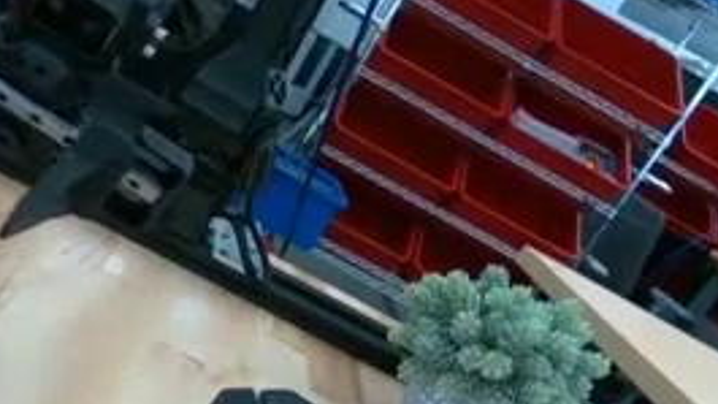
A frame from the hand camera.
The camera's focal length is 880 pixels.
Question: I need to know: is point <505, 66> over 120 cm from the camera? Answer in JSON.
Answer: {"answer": true}

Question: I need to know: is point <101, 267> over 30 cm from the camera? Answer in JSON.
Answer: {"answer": true}

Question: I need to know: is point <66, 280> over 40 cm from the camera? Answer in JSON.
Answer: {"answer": true}

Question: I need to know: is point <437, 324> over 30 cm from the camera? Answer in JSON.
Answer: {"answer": true}

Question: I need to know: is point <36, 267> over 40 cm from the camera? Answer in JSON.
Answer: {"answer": true}

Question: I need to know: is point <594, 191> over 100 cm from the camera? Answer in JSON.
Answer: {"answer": true}

